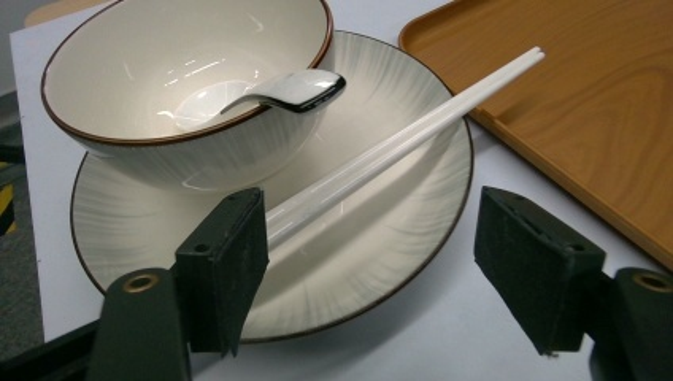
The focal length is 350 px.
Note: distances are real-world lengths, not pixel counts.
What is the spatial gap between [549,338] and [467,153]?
0.298 ft

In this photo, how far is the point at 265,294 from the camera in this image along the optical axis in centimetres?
14.3

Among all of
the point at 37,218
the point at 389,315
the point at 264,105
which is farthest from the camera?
the point at 37,218

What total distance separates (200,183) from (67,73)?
74mm

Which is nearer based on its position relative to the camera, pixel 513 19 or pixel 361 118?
pixel 361 118

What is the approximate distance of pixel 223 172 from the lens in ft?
0.405

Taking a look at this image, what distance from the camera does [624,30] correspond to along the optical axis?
228 mm

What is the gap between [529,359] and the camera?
128 mm

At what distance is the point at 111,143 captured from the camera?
0.347 feet

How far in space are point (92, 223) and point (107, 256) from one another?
1.9 centimetres

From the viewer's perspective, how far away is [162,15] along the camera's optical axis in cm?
16.4

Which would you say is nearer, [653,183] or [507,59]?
[653,183]

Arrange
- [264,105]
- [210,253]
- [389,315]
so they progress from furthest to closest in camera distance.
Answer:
[389,315]
[264,105]
[210,253]

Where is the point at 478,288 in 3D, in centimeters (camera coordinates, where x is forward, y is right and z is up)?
(14.4, 5.9, -4.1)

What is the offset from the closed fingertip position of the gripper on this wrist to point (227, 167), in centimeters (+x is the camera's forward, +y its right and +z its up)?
(0.8, -4.8, 1.6)

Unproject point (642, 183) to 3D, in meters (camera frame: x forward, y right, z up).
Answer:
(0.163, 0.145, 0.004)

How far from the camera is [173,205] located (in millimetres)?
172

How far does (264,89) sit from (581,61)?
0.215 m

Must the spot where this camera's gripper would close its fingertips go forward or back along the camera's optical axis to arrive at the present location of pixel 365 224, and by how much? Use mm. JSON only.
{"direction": "forward", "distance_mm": 45}

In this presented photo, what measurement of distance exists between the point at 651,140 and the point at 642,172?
0.94 inches

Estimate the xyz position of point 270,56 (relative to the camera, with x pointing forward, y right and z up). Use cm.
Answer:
(17.9, -3.4, 7.0)

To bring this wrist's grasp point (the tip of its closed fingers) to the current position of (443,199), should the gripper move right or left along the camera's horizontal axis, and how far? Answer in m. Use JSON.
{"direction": "right", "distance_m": 0.035}

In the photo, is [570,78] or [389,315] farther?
[570,78]

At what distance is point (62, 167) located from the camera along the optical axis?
0.203 m

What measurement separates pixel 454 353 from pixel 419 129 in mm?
92

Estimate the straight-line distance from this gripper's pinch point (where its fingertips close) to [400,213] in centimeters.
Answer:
4.9

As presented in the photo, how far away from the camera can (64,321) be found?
150mm
